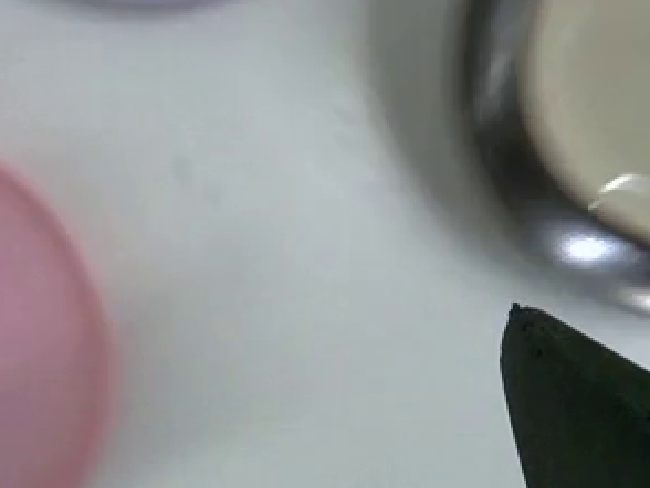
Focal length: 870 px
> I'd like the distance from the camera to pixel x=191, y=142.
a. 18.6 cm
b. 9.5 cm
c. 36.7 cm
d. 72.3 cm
c
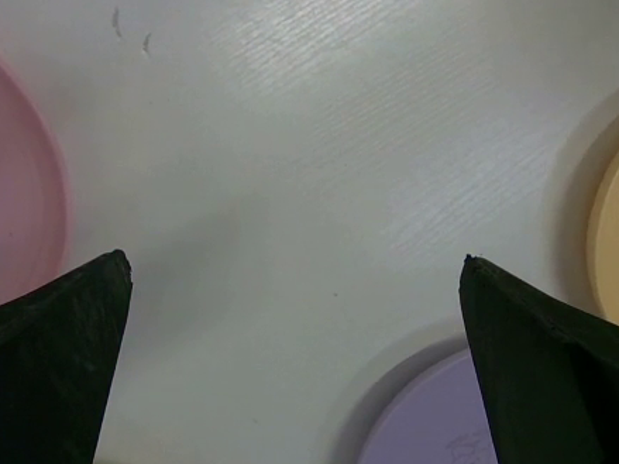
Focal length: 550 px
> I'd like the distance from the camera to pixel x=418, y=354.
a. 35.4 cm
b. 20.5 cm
a
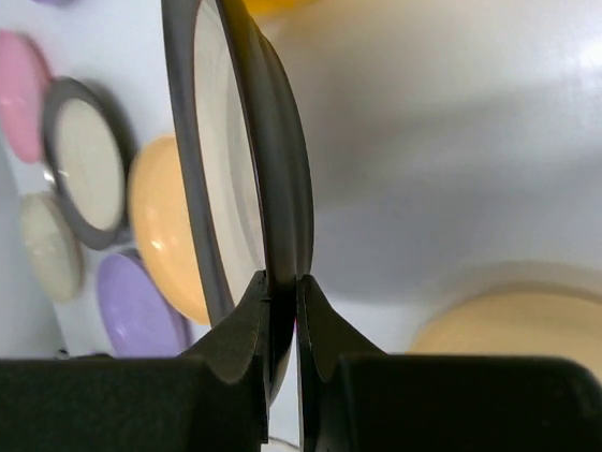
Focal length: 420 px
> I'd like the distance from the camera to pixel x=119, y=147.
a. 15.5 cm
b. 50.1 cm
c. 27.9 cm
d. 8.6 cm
b
